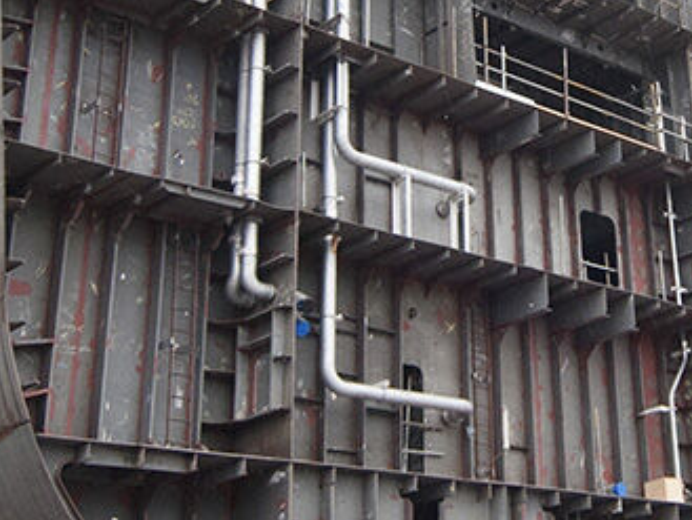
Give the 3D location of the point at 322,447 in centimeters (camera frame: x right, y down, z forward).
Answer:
(-22, 188, 1352)

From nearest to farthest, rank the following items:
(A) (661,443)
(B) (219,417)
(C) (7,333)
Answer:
(C) (7,333) → (B) (219,417) → (A) (661,443)

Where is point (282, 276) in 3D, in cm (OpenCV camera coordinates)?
(-63, 16, 1360)

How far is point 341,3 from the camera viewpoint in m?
15.1

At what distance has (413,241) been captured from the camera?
14.8 m

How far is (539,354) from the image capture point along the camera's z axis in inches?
651

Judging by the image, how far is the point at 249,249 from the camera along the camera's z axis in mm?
13591

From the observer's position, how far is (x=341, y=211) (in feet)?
49.1

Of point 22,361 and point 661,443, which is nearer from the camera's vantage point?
point 22,361

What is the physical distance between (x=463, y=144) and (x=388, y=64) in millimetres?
1942

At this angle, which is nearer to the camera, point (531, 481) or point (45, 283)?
point (45, 283)

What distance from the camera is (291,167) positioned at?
14.0 m

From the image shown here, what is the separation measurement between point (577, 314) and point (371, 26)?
14.8ft

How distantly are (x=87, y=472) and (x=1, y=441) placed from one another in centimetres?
112

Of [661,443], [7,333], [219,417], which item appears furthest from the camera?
[661,443]

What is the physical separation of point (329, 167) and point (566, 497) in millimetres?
4820

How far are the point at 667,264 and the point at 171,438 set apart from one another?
874 cm

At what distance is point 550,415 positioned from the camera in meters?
16.3

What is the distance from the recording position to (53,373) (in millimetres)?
12517

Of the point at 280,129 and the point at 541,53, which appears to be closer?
the point at 280,129

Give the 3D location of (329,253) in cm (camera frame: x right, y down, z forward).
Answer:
(-17, -8, 1407)

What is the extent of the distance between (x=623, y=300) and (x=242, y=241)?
224 inches

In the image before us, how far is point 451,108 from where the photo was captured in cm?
1640
